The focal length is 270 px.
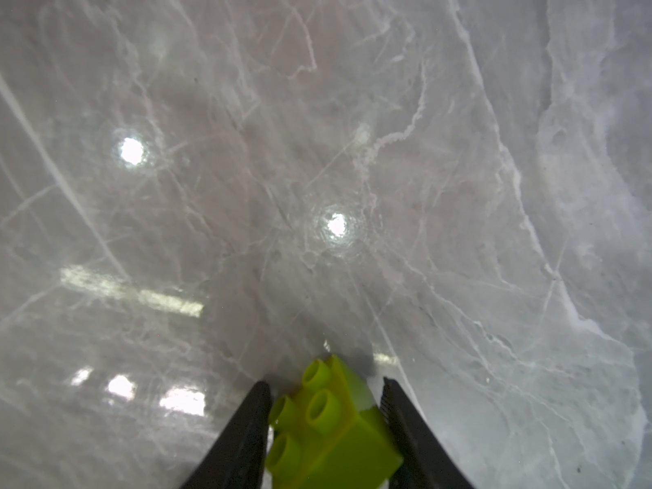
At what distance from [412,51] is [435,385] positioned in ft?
0.384

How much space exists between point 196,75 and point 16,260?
0.242ft

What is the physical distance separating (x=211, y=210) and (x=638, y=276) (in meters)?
0.181

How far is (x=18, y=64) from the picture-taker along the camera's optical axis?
75 mm

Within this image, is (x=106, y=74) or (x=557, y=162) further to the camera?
(x=557, y=162)

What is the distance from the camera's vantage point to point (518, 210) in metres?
0.107

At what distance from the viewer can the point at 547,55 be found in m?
0.101

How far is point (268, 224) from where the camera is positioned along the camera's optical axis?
0.092 meters

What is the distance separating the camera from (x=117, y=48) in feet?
0.257

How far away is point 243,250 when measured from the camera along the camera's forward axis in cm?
9.1

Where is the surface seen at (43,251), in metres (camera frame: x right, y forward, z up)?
(-0.084, 0.082, -0.002)

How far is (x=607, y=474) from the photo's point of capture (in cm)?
13.3

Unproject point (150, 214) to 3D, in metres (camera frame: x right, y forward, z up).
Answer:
(-0.055, 0.085, 0.009)

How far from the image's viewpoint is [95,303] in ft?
0.282

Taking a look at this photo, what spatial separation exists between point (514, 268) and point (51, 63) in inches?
6.55

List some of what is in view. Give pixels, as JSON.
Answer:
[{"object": "lime green brick", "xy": [329, 432]}]

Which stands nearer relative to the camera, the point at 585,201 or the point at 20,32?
the point at 20,32
